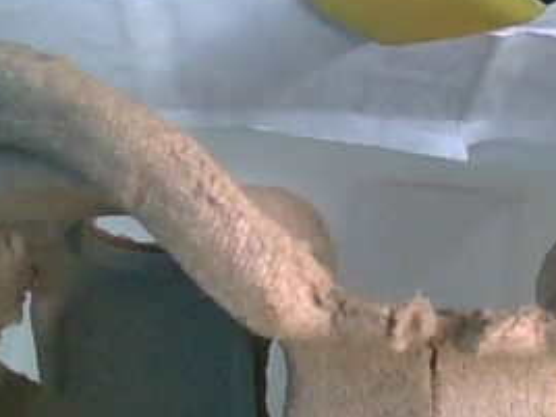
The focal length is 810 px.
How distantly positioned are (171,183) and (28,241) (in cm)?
5.3

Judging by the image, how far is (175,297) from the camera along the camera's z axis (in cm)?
10.2

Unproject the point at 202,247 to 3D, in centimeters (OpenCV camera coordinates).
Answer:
(-0.6, 0.3, 6.6)

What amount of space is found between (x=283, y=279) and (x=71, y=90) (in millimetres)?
23

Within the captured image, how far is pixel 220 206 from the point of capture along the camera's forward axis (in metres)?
0.065

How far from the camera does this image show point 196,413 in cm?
10.6

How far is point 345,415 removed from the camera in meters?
0.069

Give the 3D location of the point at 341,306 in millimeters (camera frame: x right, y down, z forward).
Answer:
(5, 8, 66)

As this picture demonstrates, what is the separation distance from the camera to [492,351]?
0.064m

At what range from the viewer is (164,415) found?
109 millimetres

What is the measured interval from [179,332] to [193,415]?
1.1 centimetres

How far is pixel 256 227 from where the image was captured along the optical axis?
0.065 metres

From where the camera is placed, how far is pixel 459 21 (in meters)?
0.111

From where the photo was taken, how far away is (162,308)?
4.09 inches

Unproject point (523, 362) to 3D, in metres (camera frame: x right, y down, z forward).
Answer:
(0.021, 0.013, 0.066)

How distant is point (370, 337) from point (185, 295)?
1.55 inches
